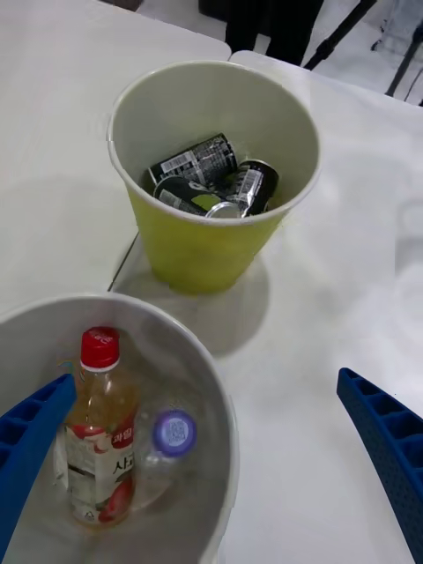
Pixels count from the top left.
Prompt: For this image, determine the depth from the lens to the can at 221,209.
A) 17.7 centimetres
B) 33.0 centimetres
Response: B

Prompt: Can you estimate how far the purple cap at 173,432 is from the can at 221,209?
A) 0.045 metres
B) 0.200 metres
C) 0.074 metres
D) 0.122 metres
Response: B

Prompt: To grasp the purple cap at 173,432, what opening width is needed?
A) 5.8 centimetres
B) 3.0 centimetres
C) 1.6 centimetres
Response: B

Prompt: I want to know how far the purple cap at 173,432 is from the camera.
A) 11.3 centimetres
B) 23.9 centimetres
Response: B

